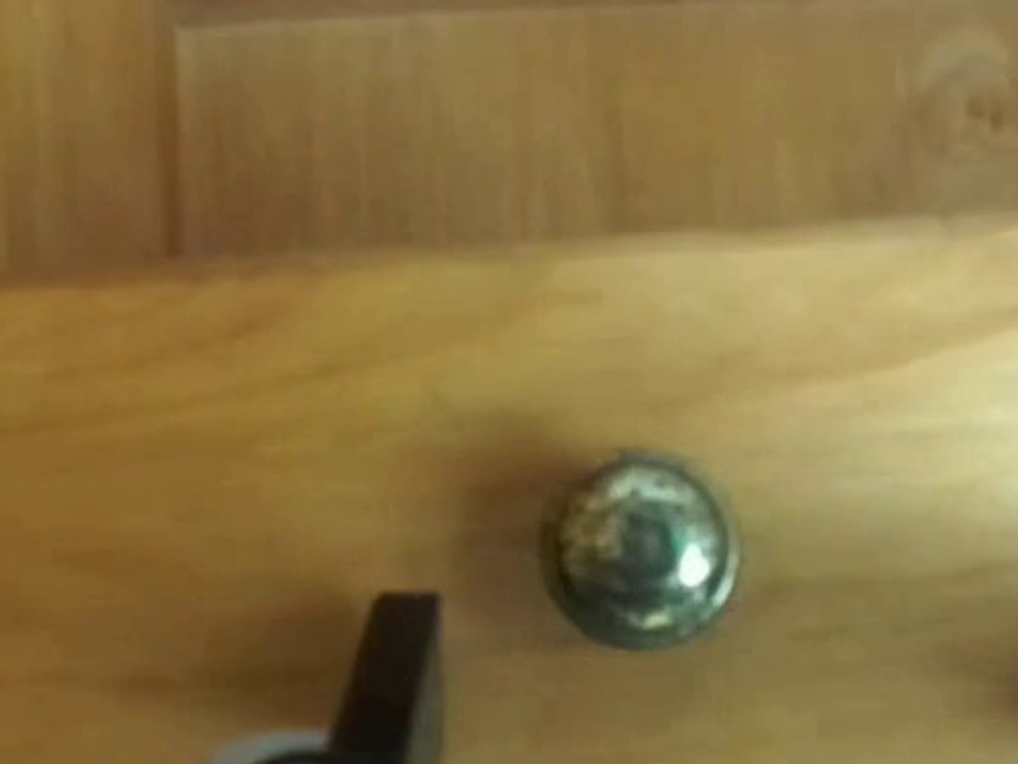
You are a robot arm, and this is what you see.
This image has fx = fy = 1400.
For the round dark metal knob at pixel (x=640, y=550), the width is 22 mm.
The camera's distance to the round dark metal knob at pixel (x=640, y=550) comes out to 159 mm.
